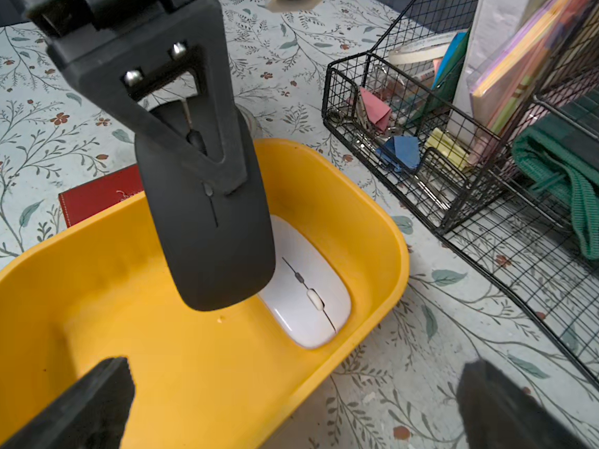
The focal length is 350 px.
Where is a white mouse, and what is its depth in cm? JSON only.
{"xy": [306, 298], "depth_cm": 24.8}
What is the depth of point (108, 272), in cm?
25.5
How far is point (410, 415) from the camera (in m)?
0.229
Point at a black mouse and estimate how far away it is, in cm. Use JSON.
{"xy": [215, 231], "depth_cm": 17.5}
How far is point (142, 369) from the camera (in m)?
0.231
